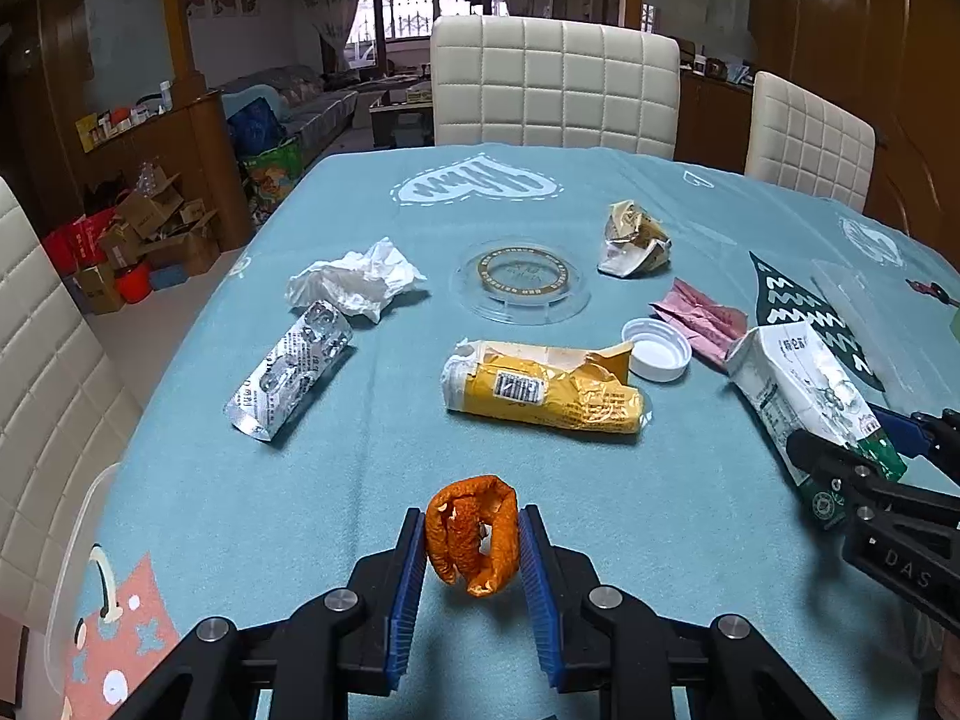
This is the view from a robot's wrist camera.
Is the white cap at (662, 353) lost if only the left half of the frame is kept?
Yes.
To move the white cap at (662, 353) toward the middle of the image, do I slide it left or right?
Left.
Using only one horizontal arrow key, which one, left or right, walks a crosshair from the white tissue onto the gold snack wrapper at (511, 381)?
Right.
A cursor meant for the gold snack wrapper was placed on the white tissue by mistake. Which direction, as seen in this photo, corrects it: left or right?
Right.
